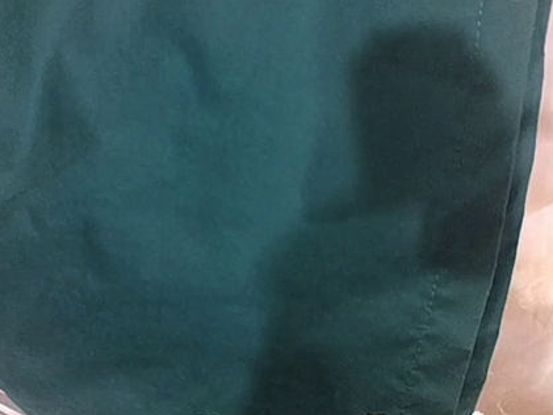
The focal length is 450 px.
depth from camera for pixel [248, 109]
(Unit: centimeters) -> ~13.0 centimeters
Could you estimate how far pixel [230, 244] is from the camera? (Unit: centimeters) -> ~14.9 centimeters
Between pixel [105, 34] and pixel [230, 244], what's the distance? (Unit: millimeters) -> ~81 millimeters
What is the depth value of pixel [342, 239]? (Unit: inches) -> ~5.4 inches
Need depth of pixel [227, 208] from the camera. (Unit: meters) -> ~0.144 meters
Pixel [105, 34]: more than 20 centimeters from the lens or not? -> No
